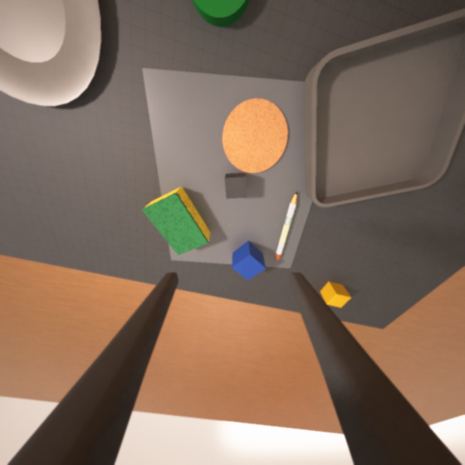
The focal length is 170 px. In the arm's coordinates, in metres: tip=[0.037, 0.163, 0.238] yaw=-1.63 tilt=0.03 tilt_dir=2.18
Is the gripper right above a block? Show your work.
Block: pixel (236, 185)
Spot straight below the gripper: (235, 185)
Offset right in the picture ≈ 0.000 m
Offset up in the picture ≈ -0.001 m
Picture right, in the arm's axes = (cos(yaw), sin(yaw)) = (cos(-1.63), sin(-1.63)) = (-0.059, -0.998)
Picture up, in the arm's axes = (-sin(yaw), cos(yaw)) = (0.998, -0.059)
Move = offset right * picture right + offset up * picture up = 0.000 * (-0.059, -0.998) + (-0.001) * (0.998, -0.059) = (-0.001, 0.000) m
Target = tip + move = (0.037, 0.163) + (-0.001, 0.000) = (0.036, 0.163) m
Length of the move = sqrt((-0.001)^2 + 0.000^2) = 0.001 m
Lined up (within 0.02 m)? 0.001 < 0.02, so yes
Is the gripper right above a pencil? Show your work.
Pencil: pixel (286, 227)
Spot straight below the gripper: (235, 185)
Offset right in the picture ≈ 0.095 m
Offset up in the picture ≈ -0.085 m
Picture right, in the arm's axes = (cos(yaw), sin(yaw)) = (cos(-1.63), sin(-1.63)) = (-0.059, -0.998)
Picture up, in the arm's axes = (-sin(yaw), cos(yaw)) = (0.998, -0.059)
Move = offset right * picture right + offset up * picture up = 0.095 * (-0.059, -0.998) + (-0.085) * (0.998, -0.059) = (-0.090, -0.090) m
Target = tip + move = (0.037, 0.163) + (-0.090, -0.090) = (-0.053, 0.073) m
Length of the move = sqrt((-0.090)^2 + (-0.090)^2) = 0.127 m
Lined up (within 0.02 m)? 0.127 >= 0.02, so no
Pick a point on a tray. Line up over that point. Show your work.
Tray: pixel (385, 112)
Spot straight below the gripper: (235, 185)
Offset right in the picture ≈ 0.203 m
Offset up in the picture ≈ 0.090 m
Picture right, in the arm's axes = (cos(yaw), sin(yaw)) = (cos(-1.63), sin(-1.63)) = (-0.059, -0.998)
Picture up, in the arm's axes = (-sin(yaw), cos(yaw)) = (0.998, -0.059)
Move = offset right * picture right + offset up * picture up = 0.203 * (-0.059, -0.998) + 0.090 * (0.998, -0.059) = (0.078, -0.208) m
Target = tip + move = (0.037, 0.163) + (0.078, -0.208) = (0.115, -0.045) m
Length of the move = sqrt(0.078^2 + (-0.208)^2) = 0.222 m
Lined up before the move (within 0.02 m)? 0.222 >= 0.02, so no
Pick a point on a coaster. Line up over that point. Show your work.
Coaster: pixel (255, 135)
Spot straight below the gripper: (235, 185)
Offset right in the picture ≈ 0.028 m
Offset up in the picture ≈ 0.065 m
Picture right, in the arm's axes = (cos(yaw), sin(yaw)) = (cos(-1.63), sin(-1.63)) = (-0.059, -0.998)
Picture up, in the arm's axes = (-sin(yaw), cos(yaw)) = (0.998, -0.059)
Move = offset right * picture right + offset up * picture up = 0.028 * (-0.059, -0.998) + 0.065 * (0.998, -0.059) = (0.063, -0.032) m
Target = tip + move = (0.037, 0.163) + (0.063, -0.032) = (0.100, 0.131) m
Length of the move = sqrt(0.063^2 + (-0.032)^2) = 0.071 m
Lined up before the move (within 0.02 m)? 0.071 >= 0.02, so no
